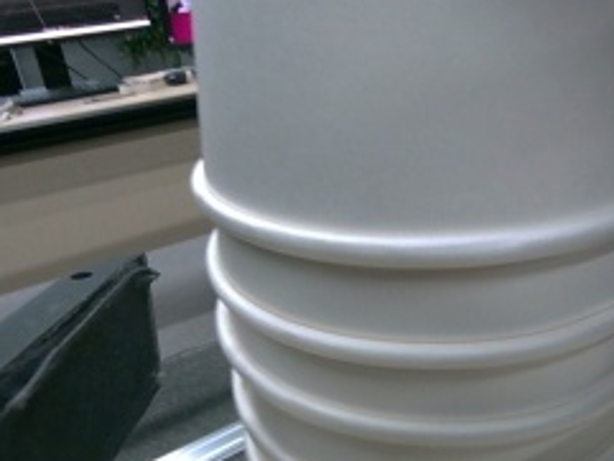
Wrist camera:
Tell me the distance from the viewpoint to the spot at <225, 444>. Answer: About 1.34 metres
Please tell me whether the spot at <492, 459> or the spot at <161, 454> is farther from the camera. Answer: The spot at <161, 454>
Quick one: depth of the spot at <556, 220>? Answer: About 0.06 metres
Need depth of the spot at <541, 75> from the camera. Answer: About 0.05 metres
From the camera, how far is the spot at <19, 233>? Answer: About 1.41 metres
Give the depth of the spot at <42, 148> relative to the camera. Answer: About 1.37 metres
